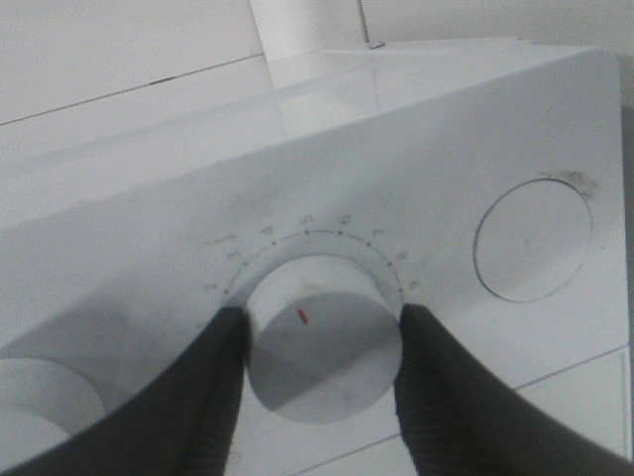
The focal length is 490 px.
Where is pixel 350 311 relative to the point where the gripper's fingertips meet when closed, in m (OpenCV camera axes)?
(0.007, -0.011, -0.012)

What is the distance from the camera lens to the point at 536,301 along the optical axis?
0.141m

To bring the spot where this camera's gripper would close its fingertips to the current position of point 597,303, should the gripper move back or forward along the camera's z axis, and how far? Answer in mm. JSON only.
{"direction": "forward", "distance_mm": 26}

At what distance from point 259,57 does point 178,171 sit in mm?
815

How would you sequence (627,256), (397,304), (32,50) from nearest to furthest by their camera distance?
1. (397,304)
2. (627,256)
3. (32,50)

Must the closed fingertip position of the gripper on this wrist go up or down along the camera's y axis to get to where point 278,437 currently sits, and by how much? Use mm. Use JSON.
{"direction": "down", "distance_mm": 29}

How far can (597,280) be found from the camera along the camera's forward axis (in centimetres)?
14.3

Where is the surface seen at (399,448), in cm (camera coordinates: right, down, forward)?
(2.4, 6.8, 14.8)

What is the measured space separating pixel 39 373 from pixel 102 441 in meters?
0.056

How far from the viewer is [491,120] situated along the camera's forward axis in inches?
4.74

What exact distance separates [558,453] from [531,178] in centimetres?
7.8

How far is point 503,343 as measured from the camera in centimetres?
14.3

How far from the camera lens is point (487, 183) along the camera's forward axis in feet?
0.410

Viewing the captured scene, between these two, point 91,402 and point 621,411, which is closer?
point 91,402

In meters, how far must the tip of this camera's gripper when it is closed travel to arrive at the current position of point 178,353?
0.034

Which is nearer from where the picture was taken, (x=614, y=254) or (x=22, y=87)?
(x=614, y=254)

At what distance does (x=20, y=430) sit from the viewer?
10.1 centimetres

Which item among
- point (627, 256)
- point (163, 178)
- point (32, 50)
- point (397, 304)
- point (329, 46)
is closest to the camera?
point (163, 178)

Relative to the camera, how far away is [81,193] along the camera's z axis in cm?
11.4

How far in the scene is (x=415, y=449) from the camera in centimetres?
10.2

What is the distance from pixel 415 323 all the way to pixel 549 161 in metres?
0.056

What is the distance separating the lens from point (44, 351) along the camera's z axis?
11.4cm

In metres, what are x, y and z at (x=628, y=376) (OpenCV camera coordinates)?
(0.100, 0.051, 0.160)

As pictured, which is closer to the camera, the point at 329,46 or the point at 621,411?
the point at 621,411

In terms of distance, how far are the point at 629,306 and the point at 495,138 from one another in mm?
82

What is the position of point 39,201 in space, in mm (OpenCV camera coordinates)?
(-65, -4, 117)

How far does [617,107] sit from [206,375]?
11.8 cm
